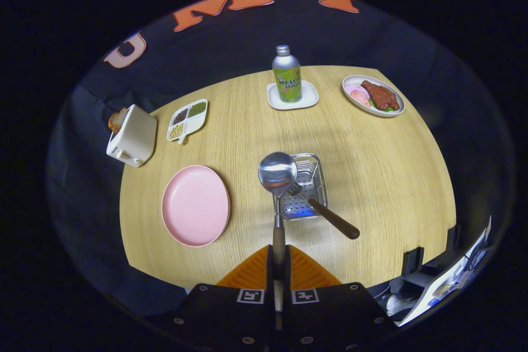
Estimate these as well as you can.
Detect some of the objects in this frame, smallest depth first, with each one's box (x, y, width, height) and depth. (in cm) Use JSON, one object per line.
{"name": "green soda bottle", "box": [272, 45, 30, 57], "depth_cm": 24.7}
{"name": "metal strainer basket", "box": [280, 153, 48, 67], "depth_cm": 30.0}
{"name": "brown cooked meat", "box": [361, 80, 39, 30], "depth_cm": 30.9}
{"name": "pink plate", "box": [161, 165, 69, 82], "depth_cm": 33.2}
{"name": "white divided dish", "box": [267, 80, 52, 30], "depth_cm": 36.8}
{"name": "white divided dish", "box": [167, 99, 41, 45], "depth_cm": 40.0}

